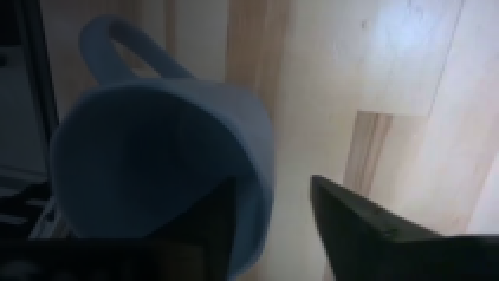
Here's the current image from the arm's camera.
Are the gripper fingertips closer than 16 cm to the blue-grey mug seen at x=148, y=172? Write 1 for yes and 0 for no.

1

